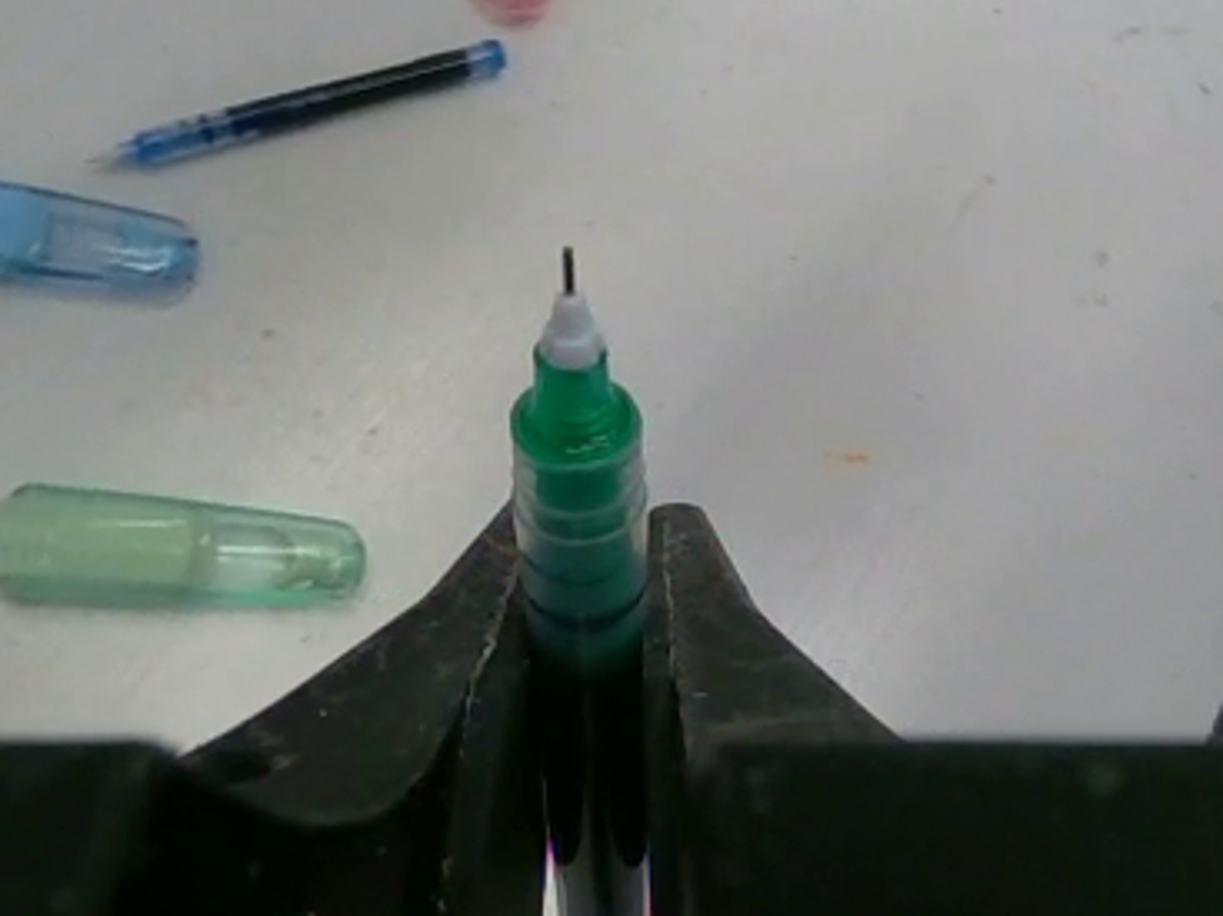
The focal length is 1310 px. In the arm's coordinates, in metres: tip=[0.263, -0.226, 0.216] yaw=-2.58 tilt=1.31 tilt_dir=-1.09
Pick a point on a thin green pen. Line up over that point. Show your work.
Thin green pen: pixel (581, 448)
Spot straight below the gripper: (384, 760)
Offset right in the image ≈ -0.018 m (measured in the arm's xy plane; from this camera angle, the point appears right of the landing spot)
Offset up in the image ≈ -0.012 m (measured in the arm's xy plane; from this camera angle, the point appears above the landing spot)
Image right, in the arm's axes = (cos(yaw), sin(yaw)) = (cos(-2.58), sin(-2.58)) = (-0.846, -0.533)
Image up, in the arm's axes = (-sin(yaw), cos(yaw)) = (0.533, -0.846)
Move = offset right × image right + offset up × image up = -0.018 × (-0.846, -0.533) + (-0.012) × (0.533, -0.846) = (0.009, 0.020) m
Goal = tip + move = (0.263, -0.226) + (0.009, 0.020) = (0.272, -0.206) m
Length of the move = √(0.009² + 0.020²) = 0.022 m
Already lined up (within 0.02 m)? 0.022 ≥ 0.02, so no
